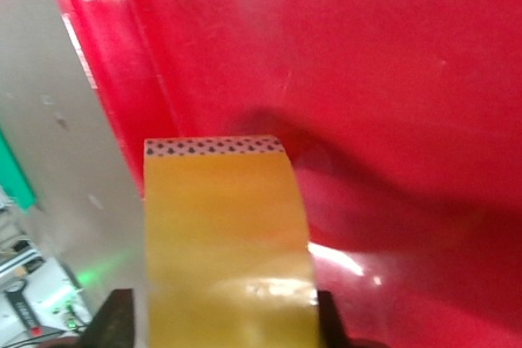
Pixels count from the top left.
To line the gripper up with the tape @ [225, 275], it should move 0.002 meters to the right and 0.026 meters up.
